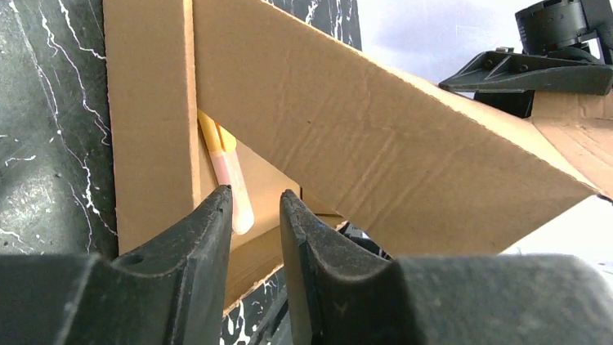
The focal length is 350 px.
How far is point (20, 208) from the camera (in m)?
0.160
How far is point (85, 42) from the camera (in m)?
0.186
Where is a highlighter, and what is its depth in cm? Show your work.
Pixel: (221, 142)
Edges: (214, 174), (239, 166)
Apparent size = √((239 - 214)² + (174 - 166)²) = 26 px
Physical size ≈ 2.1 cm
Distance from the camera = focal length × physical size / apparent size = 350 × 2.1 / 26 = 28.3 cm
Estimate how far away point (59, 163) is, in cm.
17.5
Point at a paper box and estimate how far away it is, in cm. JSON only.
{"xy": [448, 175], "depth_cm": 12.3}
